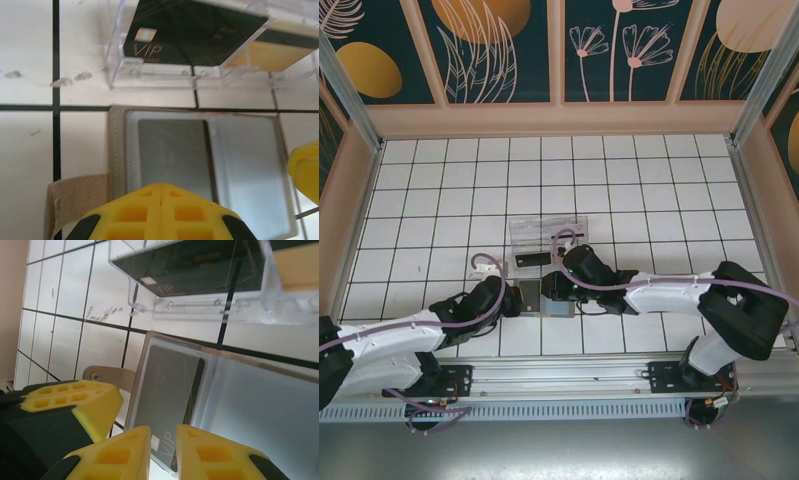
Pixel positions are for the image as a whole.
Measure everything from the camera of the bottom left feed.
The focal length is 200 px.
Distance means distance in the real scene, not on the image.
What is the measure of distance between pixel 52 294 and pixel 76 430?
30.4 cm

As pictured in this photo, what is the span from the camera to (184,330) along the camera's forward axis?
0.156m

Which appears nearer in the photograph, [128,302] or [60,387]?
[60,387]

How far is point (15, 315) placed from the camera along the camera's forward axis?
0.479 metres

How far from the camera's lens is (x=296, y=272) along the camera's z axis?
91 mm

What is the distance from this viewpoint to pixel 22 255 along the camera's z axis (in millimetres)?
465

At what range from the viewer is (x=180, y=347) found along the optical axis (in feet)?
0.479

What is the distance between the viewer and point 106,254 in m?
0.233

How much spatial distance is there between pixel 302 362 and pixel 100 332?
0.653 feet

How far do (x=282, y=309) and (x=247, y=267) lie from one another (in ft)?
0.110

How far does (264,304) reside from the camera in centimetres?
11.7

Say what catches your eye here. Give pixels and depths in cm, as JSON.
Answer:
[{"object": "dark card", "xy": [169, 385], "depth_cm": 15.2}]

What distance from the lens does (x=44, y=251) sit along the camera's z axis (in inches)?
14.86

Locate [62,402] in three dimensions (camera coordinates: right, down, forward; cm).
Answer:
(-6.6, 2.7, 13.3)

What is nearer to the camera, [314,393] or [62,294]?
[314,393]

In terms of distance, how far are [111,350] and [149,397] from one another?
0.082 m

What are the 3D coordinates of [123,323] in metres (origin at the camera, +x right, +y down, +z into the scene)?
(-0.037, -0.040, 0.206)

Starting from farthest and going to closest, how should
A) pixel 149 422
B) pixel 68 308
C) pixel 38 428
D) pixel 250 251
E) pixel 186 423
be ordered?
1. pixel 68 308
2. pixel 149 422
3. pixel 186 423
4. pixel 38 428
5. pixel 250 251
